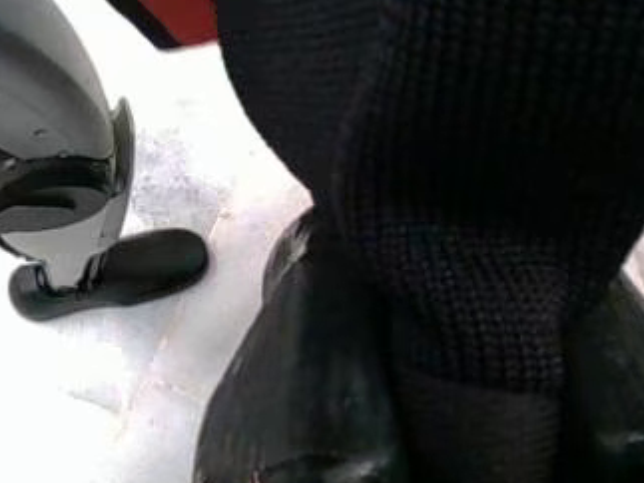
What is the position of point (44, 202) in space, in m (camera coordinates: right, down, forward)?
(-0.151, -0.021, 0.452)

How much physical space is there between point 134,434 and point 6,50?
0.521 metres

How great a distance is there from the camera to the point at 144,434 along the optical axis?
0.785 metres

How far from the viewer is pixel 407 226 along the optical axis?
0.060 m

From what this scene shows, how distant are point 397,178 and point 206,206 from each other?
2.594 ft

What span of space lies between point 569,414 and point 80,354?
79.9cm

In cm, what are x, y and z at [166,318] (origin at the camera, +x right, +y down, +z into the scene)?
(-15.5, 7.7, 82.4)

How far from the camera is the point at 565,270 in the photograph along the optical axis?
60 millimetres

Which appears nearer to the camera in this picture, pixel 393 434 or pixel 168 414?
pixel 393 434

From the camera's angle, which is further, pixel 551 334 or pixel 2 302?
pixel 2 302

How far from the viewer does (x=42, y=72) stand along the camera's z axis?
0.364 m

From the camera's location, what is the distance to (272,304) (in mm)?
72

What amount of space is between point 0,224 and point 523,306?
443mm

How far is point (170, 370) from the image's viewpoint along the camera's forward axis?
0.807 metres

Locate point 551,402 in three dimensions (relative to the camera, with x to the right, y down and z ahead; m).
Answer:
(0.018, 0.012, 0.061)

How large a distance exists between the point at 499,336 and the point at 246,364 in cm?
2.1

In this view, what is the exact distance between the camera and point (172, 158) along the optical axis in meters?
0.854

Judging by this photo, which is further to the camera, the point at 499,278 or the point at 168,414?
the point at 168,414

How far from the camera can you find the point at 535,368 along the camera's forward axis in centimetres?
6.0

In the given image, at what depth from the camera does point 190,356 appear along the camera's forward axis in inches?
31.90

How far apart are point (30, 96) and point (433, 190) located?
34.5 centimetres
